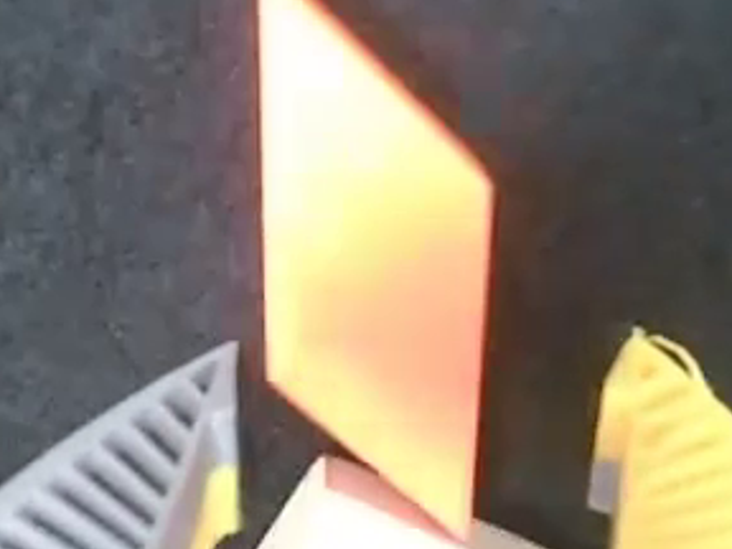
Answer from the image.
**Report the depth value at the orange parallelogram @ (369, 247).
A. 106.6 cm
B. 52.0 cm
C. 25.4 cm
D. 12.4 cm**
D

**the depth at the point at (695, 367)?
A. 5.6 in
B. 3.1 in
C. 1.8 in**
A

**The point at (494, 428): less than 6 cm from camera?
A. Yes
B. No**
B

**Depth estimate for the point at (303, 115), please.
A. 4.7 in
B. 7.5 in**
A

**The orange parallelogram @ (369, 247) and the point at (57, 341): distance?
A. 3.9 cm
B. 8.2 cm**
A

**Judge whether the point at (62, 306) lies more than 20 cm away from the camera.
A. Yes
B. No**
B

